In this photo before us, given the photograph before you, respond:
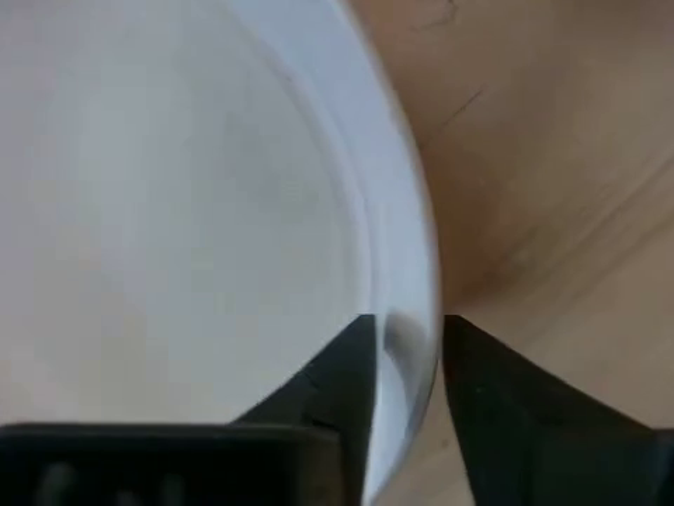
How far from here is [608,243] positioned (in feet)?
0.323

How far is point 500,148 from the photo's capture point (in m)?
0.099

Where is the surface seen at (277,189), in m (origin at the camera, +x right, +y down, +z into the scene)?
(-0.015, -0.016, 0.117)

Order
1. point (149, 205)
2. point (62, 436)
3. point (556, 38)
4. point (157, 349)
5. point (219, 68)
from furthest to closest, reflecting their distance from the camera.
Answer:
point (157, 349) → point (149, 205) → point (219, 68) → point (556, 38) → point (62, 436)

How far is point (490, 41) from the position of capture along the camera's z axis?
92 mm

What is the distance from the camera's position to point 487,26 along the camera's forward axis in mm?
91

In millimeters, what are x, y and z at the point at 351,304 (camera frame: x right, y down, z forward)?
(4, 14, 121)

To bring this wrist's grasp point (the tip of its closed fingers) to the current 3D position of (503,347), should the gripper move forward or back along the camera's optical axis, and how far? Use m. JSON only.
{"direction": "back", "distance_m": 0.025}

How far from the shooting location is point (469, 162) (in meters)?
0.102

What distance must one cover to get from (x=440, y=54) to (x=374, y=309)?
6.2 cm

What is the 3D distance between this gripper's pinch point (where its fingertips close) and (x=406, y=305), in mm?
8

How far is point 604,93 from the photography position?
0.290 ft

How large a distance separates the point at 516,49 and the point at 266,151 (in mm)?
61

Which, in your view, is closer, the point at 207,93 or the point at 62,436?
the point at 62,436

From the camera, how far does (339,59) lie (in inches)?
3.86

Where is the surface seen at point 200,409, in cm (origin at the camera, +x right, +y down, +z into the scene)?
(-4.6, 5.3, 15.7)

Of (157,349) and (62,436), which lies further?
(157,349)

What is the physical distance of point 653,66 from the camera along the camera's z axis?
0.084 m

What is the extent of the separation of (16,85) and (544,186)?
0.459ft

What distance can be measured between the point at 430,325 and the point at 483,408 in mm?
29

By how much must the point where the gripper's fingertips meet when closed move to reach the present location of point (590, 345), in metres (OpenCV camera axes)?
(0.044, 0.003, 0.000)

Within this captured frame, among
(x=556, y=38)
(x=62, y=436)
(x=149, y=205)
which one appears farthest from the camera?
(x=149, y=205)

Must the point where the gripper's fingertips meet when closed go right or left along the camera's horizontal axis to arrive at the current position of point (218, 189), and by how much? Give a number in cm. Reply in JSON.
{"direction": "left", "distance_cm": 5.0}

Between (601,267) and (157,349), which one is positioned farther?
(157,349)

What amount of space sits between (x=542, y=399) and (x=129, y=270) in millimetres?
123

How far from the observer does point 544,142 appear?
3.75 inches
